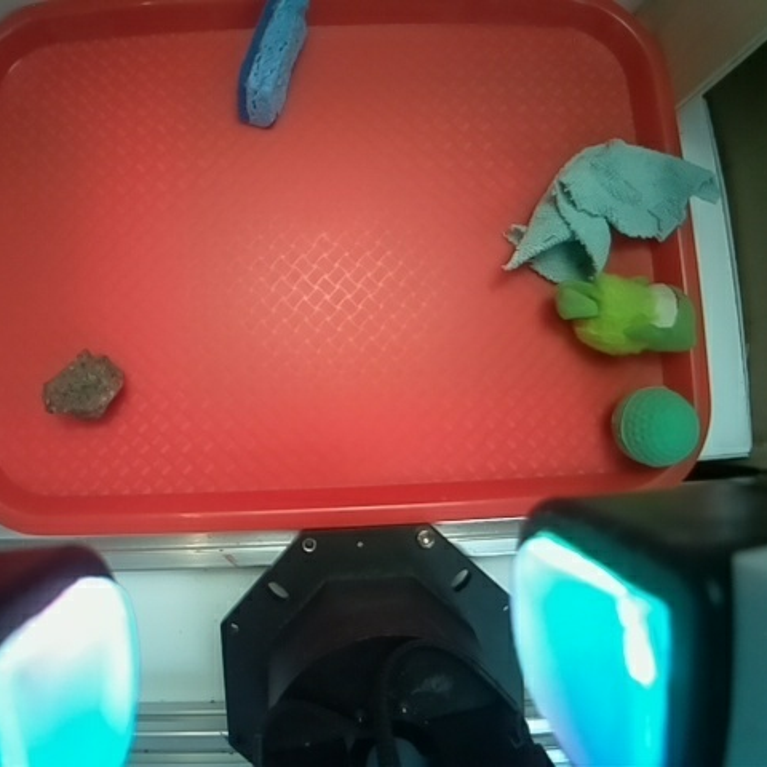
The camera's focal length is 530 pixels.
1. Is the plush more than 2 centimeters wide from edge to edge?
yes
2. Is the ball thinner than 8 centimeters in width?
yes
3. How do I get the plush near (625, 313) to the location of the ball near (655, 425)? Answer in camera directions: left/right, up/down, forward/back. Use centimeters. Count left and down and forward as positive.
-1.4, 5.6, -0.3
